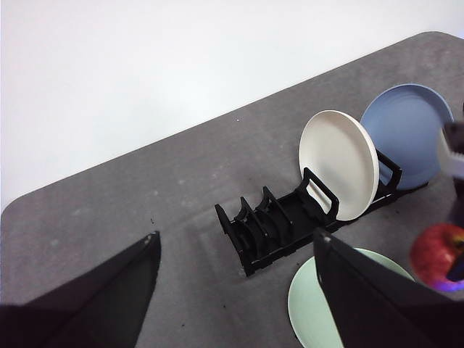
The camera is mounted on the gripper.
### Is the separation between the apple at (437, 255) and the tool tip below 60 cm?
Yes

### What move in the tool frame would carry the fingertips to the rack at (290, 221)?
Right by 9.0 cm, then down by 20.0 cm, then forward by 38.3 cm

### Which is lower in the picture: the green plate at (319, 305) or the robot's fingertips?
The green plate at (319, 305)

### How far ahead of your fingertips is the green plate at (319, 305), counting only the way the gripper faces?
30.3 cm

